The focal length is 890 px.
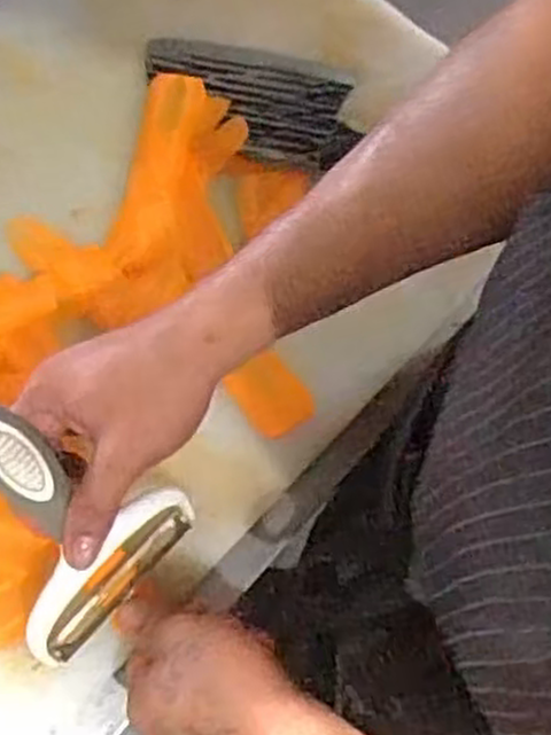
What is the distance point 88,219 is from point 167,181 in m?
0.059

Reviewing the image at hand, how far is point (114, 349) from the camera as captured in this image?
0.447 meters

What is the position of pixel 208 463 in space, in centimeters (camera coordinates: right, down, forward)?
(-4.0, 5.6, 53.2)

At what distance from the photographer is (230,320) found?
0.435 metres

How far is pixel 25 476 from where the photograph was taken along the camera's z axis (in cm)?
43.3

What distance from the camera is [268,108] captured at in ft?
2.059

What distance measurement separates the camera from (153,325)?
1.471 ft

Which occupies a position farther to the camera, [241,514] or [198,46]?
[198,46]

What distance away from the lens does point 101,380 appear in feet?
1.441

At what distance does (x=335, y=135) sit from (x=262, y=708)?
1.247 feet

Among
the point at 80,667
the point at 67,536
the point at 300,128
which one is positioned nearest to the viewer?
the point at 67,536

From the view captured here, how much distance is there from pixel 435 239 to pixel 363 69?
0.270 m

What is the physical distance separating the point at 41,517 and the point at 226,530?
0.387 feet

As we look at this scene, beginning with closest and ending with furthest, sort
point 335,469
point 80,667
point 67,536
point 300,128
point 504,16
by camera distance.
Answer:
point 504,16 < point 67,536 < point 80,667 < point 335,469 < point 300,128

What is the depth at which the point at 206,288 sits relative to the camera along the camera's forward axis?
1.464ft

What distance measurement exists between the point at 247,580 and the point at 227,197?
0.817 feet

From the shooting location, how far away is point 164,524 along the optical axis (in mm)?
512

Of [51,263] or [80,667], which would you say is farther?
[51,263]

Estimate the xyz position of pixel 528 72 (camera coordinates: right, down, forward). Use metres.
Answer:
(0.113, -0.132, 0.397)

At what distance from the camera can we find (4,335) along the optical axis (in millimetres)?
548

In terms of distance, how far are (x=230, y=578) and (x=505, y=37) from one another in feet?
1.094

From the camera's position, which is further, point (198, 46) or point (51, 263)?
point (198, 46)

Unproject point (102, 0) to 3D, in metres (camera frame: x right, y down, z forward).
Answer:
(-0.135, -0.287, 0.662)
